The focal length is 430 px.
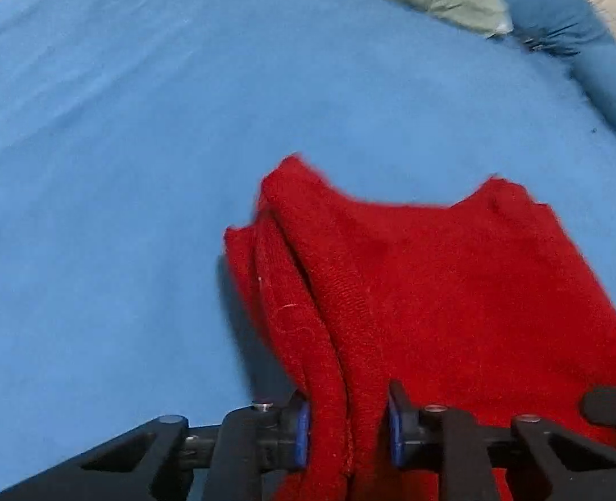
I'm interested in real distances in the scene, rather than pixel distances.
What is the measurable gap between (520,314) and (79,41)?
1.393 feet

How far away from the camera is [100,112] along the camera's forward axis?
260 mm

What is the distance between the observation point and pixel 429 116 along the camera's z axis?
15.77 inches

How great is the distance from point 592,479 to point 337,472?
7.8cm

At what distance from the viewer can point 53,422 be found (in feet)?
0.422

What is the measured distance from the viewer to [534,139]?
472mm

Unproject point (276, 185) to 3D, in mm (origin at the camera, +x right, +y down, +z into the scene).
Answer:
(-14, -29, 184)

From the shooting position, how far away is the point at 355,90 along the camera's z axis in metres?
0.390

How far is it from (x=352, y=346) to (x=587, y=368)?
0.133 m

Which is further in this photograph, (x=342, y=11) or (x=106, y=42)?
(x=342, y=11)

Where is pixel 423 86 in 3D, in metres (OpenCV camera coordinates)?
(0.131, -0.197, 0.459)

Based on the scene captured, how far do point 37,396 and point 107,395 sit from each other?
3.1 cm

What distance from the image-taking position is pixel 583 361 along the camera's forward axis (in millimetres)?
175

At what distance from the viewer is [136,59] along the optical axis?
1.056ft

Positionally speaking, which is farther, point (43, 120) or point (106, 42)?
point (106, 42)

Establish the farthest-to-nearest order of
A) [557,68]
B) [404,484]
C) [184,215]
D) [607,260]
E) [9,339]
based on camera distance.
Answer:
[557,68] > [607,260] > [184,215] > [9,339] > [404,484]

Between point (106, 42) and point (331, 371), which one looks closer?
point (331, 371)

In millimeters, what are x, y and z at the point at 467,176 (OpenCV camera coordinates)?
(134, -65, 336)

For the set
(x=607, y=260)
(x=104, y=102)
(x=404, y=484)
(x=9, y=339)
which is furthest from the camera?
(x=607, y=260)

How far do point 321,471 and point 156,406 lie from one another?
0.072 meters

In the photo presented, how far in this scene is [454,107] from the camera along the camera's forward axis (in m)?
0.443

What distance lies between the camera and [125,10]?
394mm

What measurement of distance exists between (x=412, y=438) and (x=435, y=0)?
1.030 m
